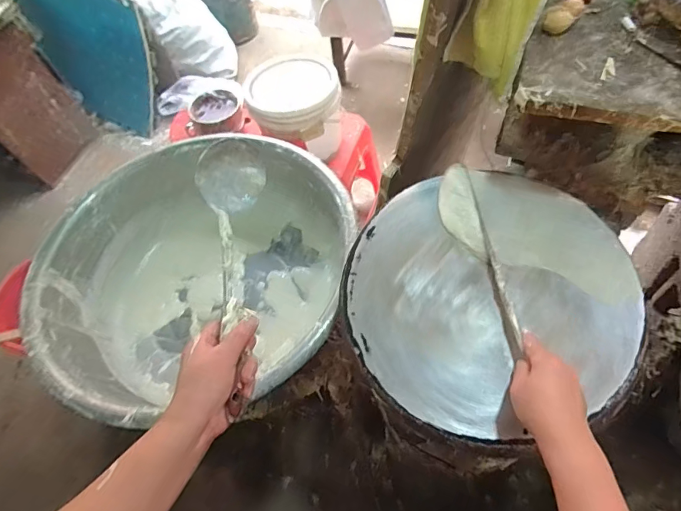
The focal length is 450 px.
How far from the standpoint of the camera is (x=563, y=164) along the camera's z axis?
700 millimetres

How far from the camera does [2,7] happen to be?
5.315 feet

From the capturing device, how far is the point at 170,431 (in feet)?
1.412

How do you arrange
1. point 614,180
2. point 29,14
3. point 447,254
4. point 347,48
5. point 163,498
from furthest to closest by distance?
1. point 347,48
2. point 29,14
3. point 614,180
4. point 447,254
5. point 163,498

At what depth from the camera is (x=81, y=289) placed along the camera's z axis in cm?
95.3

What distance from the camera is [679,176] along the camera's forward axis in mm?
638

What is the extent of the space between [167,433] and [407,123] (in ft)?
1.716

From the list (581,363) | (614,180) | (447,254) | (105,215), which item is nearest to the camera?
(581,363)

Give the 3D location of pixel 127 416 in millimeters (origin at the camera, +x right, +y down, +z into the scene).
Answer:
(-306, 232, 700)

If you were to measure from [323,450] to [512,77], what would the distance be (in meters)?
1.100

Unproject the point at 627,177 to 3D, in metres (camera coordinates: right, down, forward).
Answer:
(0.454, -0.123, 0.662)

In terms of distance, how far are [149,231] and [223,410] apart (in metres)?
0.689

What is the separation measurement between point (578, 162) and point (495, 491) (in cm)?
88.2

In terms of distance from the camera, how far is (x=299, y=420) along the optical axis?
4.382 feet

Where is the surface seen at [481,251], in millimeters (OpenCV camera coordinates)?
(189, -5, 581)

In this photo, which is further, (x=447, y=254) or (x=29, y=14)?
(x=29, y=14)

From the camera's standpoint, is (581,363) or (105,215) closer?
(581,363)

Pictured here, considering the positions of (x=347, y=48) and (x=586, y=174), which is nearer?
(x=586, y=174)

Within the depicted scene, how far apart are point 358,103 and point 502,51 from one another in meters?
1.580

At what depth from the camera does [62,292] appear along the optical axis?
2.937 feet

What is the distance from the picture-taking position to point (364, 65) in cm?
195.7

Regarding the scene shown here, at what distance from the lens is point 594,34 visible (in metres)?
0.549

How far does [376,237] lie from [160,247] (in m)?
0.611
